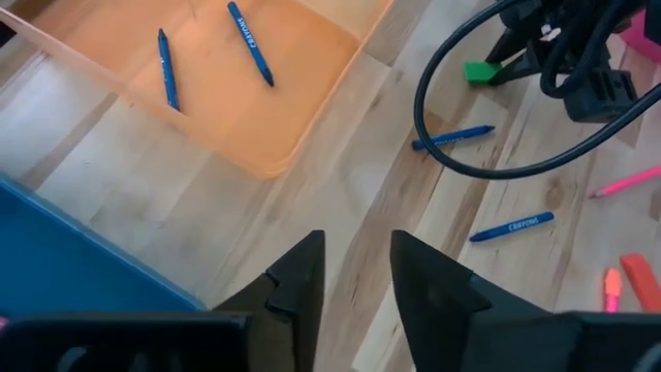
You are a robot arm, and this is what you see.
> Closer to the TCP: the orange bin @ x=251, y=119 or the small green eraser @ x=480, y=71?
orange bin
> Quick one: lateral offset from the jaws to the blue crayon @ x=520, y=225, in cm? No need to be exact. Digits only. Use signs: + is left.
-16
> Is the blue crayon @ x=520, y=225 still farther away than 30 centimeters along the line the tool tip is pointing?
Nope
